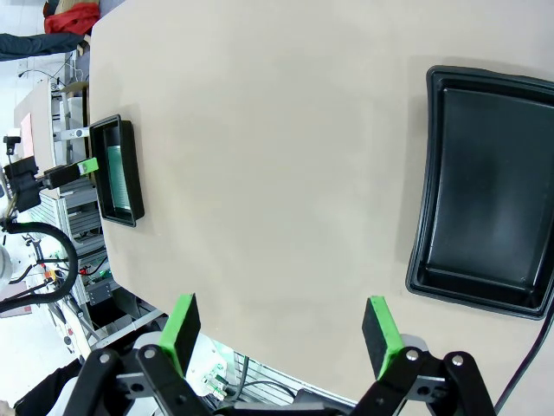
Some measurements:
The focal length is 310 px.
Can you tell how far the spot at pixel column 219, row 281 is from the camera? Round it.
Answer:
The camera is 44 cm from the spot at pixel column 219, row 281.
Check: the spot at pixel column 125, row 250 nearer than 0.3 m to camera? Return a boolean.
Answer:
False
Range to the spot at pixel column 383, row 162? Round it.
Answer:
Looks like 27 cm.
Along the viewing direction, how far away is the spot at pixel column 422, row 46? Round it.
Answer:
Roughly 22 cm from the viewpoint.
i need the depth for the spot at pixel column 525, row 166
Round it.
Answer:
20 cm.
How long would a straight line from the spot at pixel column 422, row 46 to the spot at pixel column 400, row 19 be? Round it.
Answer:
They're about 3 cm apart.
